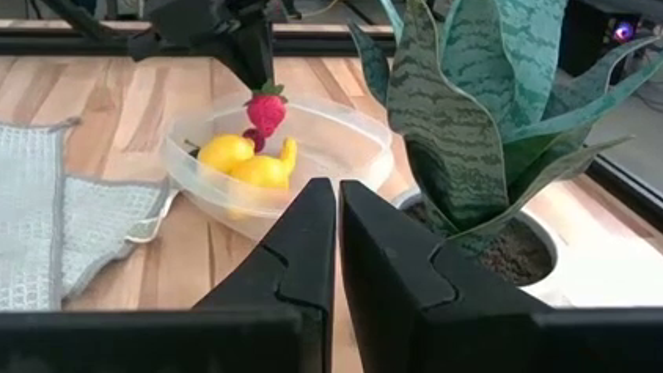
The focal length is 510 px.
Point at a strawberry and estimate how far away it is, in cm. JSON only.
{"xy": [264, 107], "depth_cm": 42.5}
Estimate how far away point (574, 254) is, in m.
0.381
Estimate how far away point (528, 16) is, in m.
0.284
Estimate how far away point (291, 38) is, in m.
0.792
